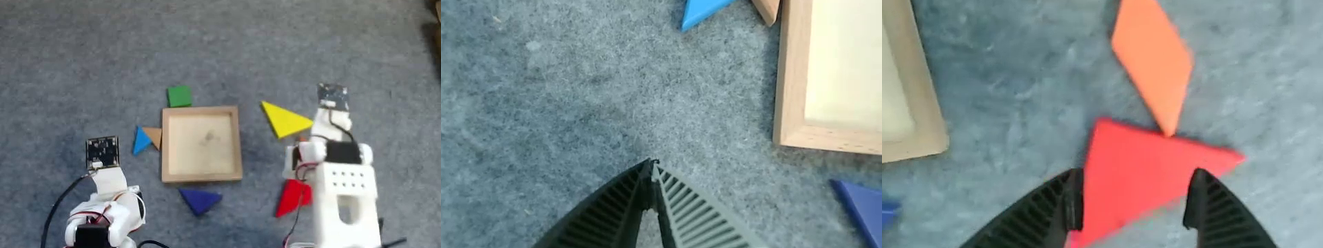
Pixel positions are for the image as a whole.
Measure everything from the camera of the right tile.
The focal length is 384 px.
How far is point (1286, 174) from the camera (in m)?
0.18
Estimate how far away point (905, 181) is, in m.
0.19
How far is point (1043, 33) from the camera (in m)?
0.17
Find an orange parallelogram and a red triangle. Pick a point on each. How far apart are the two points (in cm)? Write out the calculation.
Orange parallelogram: at (1154, 60), depth ≈ 16.4 cm
Red triangle: at (1141, 175), depth ≈ 17.3 cm
Offset across the image ≈ 5.1 cm
Depth offset = 17.3 - 16.4 = 0.9 cm
Total distance = √(offset across the image² + depth offset²) = √(5.1² + 0.9²) = 5.2 cm
